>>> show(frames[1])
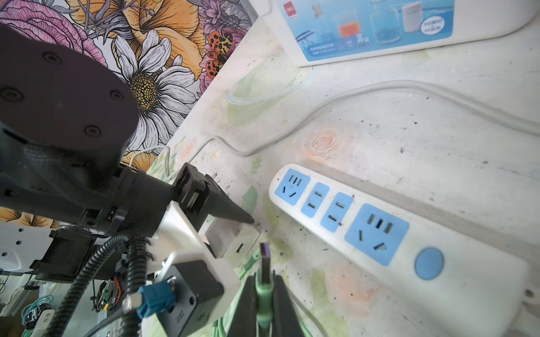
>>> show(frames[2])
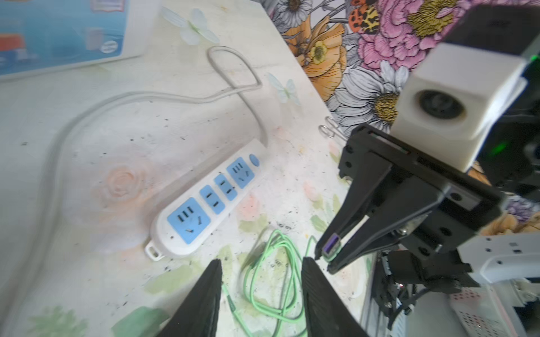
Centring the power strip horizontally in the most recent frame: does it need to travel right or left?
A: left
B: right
B
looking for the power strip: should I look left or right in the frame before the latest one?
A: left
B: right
B
